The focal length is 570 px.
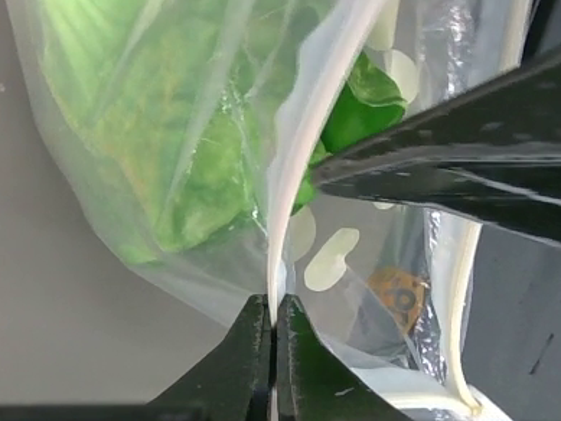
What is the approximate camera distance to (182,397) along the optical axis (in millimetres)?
83

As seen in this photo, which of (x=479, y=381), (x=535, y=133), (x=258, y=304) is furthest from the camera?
(x=479, y=381)

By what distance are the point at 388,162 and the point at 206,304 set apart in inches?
6.64

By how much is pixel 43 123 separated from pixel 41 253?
5.9 cm

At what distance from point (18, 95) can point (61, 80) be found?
2.9 centimetres

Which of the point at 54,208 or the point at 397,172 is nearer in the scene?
the point at 397,172

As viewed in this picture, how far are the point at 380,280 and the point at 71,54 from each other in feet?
0.57

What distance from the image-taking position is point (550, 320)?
0.962 feet

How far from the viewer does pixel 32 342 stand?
25.3 centimetres

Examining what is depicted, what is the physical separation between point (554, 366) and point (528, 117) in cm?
25.3

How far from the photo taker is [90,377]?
258 millimetres

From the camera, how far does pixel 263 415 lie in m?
0.08

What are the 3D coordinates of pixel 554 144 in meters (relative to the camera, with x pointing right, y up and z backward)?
(0.039, 0.009, -0.082)

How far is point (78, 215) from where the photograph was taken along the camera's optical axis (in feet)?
0.84

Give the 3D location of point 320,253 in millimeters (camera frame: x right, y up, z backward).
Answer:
(19, -21, -271)

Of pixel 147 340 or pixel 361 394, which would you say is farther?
pixel 147 340

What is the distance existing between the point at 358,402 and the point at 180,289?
0.19 meters

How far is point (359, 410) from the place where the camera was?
0.262ft

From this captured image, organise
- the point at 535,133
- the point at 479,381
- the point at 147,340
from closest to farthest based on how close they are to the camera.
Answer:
the point at 535,133 < the point at 147,340 < the point at 479,381

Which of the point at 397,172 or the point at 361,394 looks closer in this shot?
the point at 361,394

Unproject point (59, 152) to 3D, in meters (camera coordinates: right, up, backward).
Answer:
(-0.099, 0.026, -0.251)

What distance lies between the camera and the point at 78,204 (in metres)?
0.26

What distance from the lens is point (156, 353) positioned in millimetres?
263
